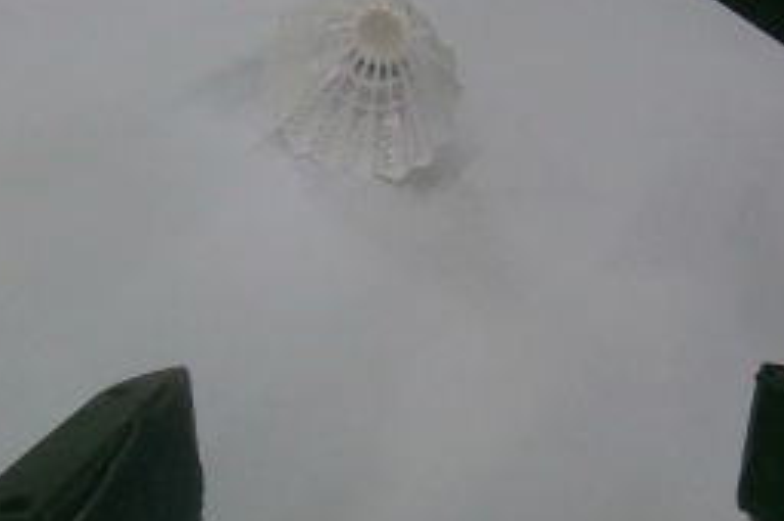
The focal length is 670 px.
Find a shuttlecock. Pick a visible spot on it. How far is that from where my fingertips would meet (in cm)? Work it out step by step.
Where the fingertips would meet: pixel (461, 402), depth ≈ 11.4 cm
Shuttlecock: pixel (369, 90), depth ≈ 25.2 cm
Forward = object depth − fingertip depth = 25.2 − 11.4 = 13.8 cm
Right of the fingertips ≈ -2.3 cm
Down from the fingertips ≈ -11.0 cm
Total distance = √(forward² + right² + down²) = √(13.8² + (-2.3)² + (-11.0)²) = 17.8 cm
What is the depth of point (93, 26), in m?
0.231
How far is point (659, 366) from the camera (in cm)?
22.9
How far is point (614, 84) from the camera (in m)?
0.297
